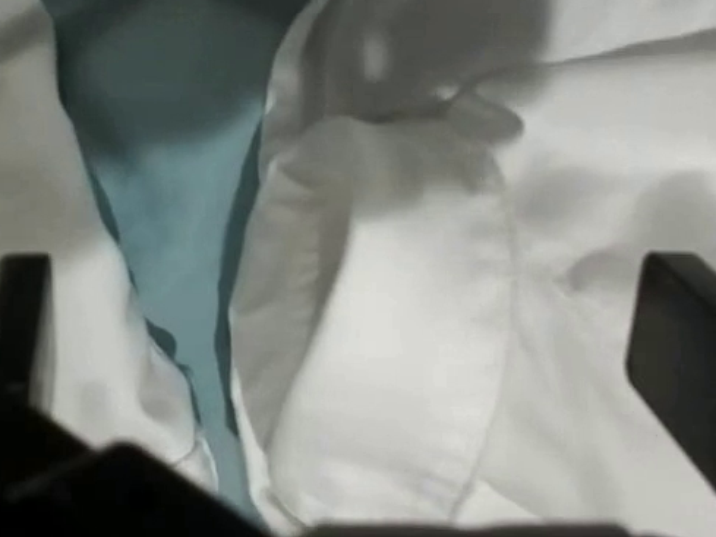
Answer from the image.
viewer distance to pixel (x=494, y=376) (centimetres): 23
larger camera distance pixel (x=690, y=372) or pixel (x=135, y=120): pixel (x=135, y=120)
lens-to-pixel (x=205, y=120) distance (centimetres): 26
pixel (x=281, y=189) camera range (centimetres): 24
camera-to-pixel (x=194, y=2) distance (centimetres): 25
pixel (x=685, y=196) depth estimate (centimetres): 27
